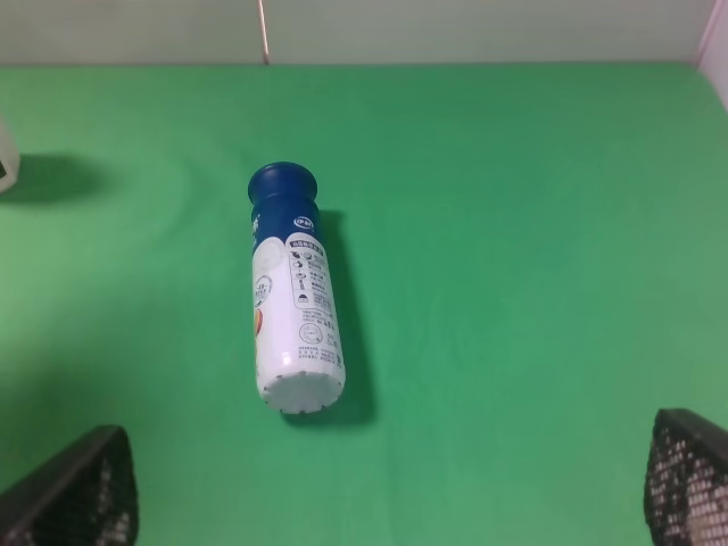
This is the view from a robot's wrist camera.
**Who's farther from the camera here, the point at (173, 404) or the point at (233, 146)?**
the point at (233, 146)

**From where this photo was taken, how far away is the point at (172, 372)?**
41.9 cm

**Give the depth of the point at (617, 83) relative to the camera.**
63.9 cm

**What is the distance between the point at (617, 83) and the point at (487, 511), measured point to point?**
44.0 cm

